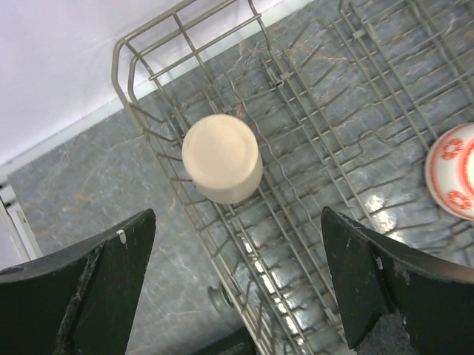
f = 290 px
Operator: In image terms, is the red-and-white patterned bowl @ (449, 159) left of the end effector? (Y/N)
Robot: N
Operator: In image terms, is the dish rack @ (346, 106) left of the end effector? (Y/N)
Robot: N
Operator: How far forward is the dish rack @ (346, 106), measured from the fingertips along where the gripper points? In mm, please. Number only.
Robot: 220
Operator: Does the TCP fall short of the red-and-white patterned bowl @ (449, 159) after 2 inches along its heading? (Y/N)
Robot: Y
